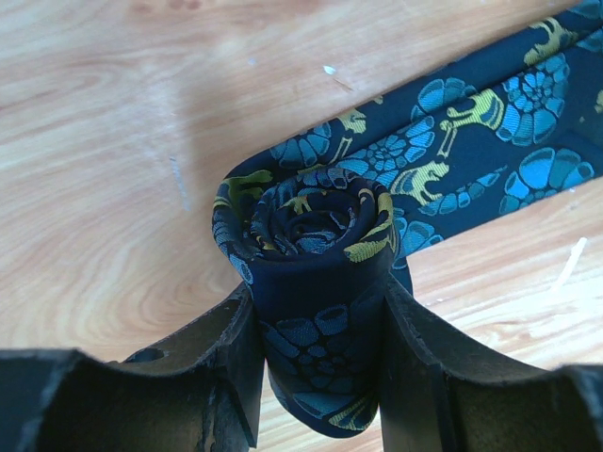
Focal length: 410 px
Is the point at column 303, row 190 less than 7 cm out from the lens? No
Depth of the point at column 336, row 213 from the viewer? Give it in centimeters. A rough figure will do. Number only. 13
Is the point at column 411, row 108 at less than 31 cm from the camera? Yes
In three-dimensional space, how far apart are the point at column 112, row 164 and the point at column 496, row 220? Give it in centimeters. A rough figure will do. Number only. 17
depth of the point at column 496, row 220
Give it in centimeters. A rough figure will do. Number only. 19
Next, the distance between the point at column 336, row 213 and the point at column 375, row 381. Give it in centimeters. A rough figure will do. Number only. 5
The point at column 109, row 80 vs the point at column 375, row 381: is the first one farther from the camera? Yes
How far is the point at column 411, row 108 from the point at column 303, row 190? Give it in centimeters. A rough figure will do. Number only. 6
